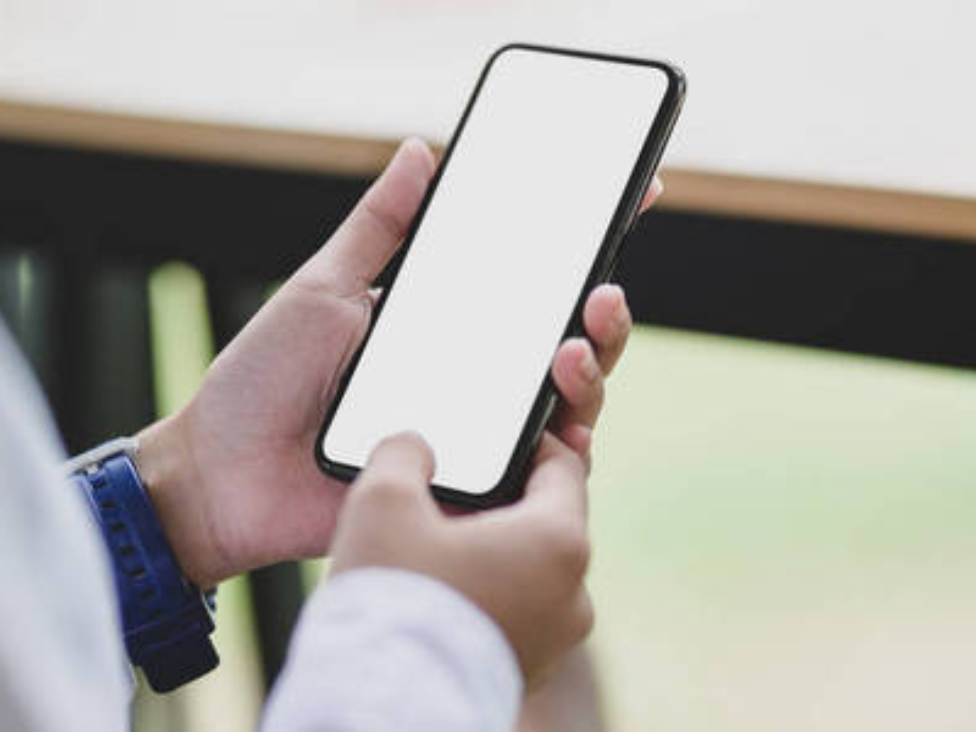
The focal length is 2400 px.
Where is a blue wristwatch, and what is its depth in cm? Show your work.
Location: (145, 572)
Opposite edges: (98, 447), (189, 681)
Size in the image = √((189 - 98)² + (681 - 447)²) = 251 px
True size ≈ 8.1 cm
Depth = focal length · true size / size in the image = 2400 · 8.1 / 251 = 77.5 cm
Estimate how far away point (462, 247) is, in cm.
76.3
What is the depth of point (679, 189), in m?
0.823
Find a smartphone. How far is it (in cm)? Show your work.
Location: (506, 264)
Opposite edges: (350, 479), (608, 54)
Size in the image = √((608 - 350)² + (479 - 54)²) = 497 px
True size ≈ 15.6 cm
Depth = focal length · true size / size in the image = 2400 · 15.6 / 497 = 75.3 cm
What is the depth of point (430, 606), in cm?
60.6
